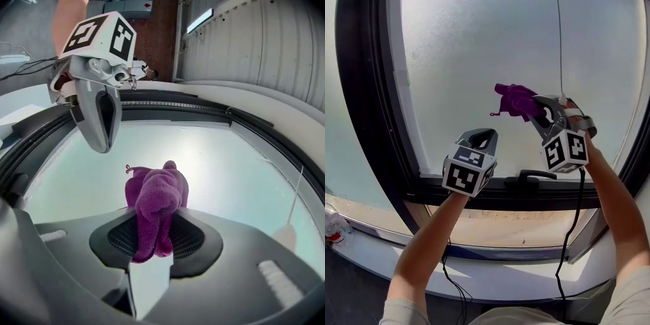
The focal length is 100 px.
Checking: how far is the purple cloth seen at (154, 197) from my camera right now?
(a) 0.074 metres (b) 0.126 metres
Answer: (a) 0.074 metres
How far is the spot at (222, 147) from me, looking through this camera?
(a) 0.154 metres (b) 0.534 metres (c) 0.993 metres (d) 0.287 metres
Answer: (d) 0.287 metres
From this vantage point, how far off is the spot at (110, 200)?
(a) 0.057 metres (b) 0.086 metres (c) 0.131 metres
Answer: (c) 0.131 metres
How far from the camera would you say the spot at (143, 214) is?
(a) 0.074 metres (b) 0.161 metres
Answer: (a) 0.074 metres
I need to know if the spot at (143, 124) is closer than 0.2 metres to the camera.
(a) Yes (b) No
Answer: (b) No
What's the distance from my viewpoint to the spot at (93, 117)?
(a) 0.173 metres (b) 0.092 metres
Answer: (b) 0.092 metres
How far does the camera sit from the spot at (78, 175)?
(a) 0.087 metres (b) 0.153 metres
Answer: (b) 0.153 metres
